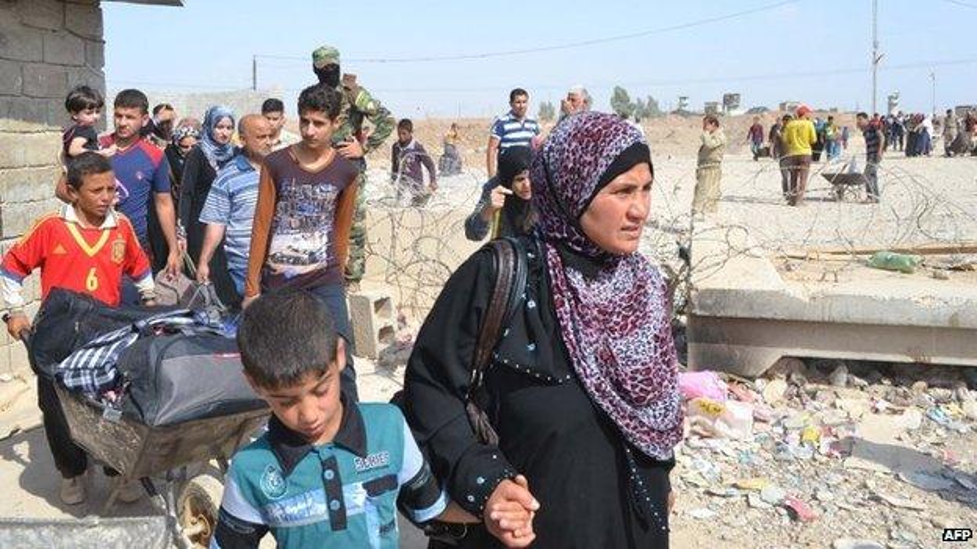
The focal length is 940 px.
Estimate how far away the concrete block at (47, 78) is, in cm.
650.0
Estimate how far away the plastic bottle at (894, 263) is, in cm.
691.8
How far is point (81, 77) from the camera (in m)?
6.910
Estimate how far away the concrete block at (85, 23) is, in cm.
680.9
